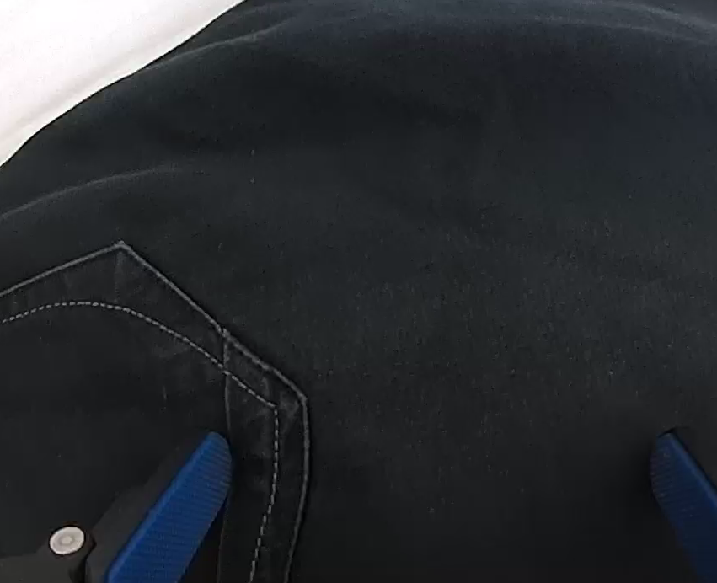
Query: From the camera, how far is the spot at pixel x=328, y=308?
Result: 0.14 m.
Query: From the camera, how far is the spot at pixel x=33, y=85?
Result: 0.18 m.
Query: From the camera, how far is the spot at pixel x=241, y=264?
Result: 0.15 m.
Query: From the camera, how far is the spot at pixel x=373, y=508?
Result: 0.11 m.
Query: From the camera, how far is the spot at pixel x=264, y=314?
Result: 0.14 m.
